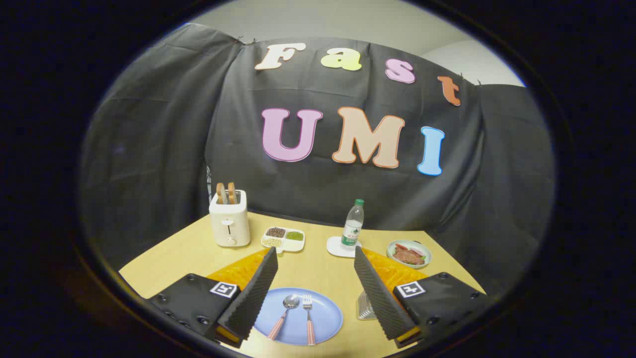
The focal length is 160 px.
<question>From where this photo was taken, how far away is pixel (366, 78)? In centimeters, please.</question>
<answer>68.7 cm, roughly.</answer>
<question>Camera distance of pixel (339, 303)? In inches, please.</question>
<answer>It's 11.9 in away.</answer>
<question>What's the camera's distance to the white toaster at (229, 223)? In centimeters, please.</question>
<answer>41.2 cm from the camera.</answer>
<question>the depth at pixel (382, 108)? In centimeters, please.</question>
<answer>It's roughly 71.9 cm from the lens.</answer>
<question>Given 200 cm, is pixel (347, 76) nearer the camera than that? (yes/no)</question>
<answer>yes</answer>
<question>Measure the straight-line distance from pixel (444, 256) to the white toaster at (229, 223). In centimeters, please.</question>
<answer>Roughly 84.8 cm.</answer>
